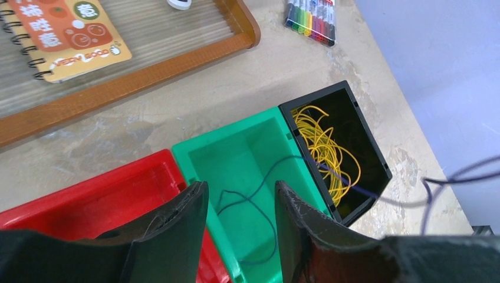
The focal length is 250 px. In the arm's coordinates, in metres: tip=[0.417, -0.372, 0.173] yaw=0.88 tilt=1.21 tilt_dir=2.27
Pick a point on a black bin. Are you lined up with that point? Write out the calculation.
Black bin: at (377, 160)
Spot straight below the gripper: (185, 207)
Offset right in the picture ~ 0.224 m
Offset up in the picture ~ 0.063 m
Picture right, in the arm's axes = (cos(yaw), sin(yaw)) = (cos(0.88), sin(0.88)) = (0.637, 0.771)
Picture up, in the arm's axes = (-sin(yaw), cos(yaw)) = (-0.771, 0.637)
Move = offset right * picture right + offset up * picture up = 0.224 * (0.637, 0.771) + 0.063 * (-0.771, 0.637) = (0.094, 0.213) m
Goal = tip + move = (0.417, -0.372) + (0.094, 0.213) = (0.511, -0.159) m
Distance to move = sqrt(0.094**2 + 0.213**2) = 0.233 m
Lined up (within 0.02 m)? 0.233 >= 0.02, so no
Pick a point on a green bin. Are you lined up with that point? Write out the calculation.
Green bin: at (236, 153)
Spot straight below the gripper: (185, 207)
Offset right in the picture ~ 0.055 m
Offset up in the picture ~ 0.068 m
Picture right, in the arm's axes = (cos(yaw), sin(yaw)) = (cos(0.88), sin(0.88)) = (0.637, 0.771)
Picture up, in the arm's axes = (-sin(yaw), cos(yaw)) = (-0.771, 0.637)
Move = offset right * picture right + offset up * picture up = 0.055 * (0.637, 0.771) + 0.068 * (-0.771, 0.637) = (-0.017, 0.086) m
Goal = tip + move = (0.417, -0.372) + (-0.017, 0.086) = (0.400, -0.286) m
Distance to move = sqrt((-0.017)**2 + 0.086**2) = 0.088 m
Lined up (within 0.02 m)? 0.088 >= 0.02, so no
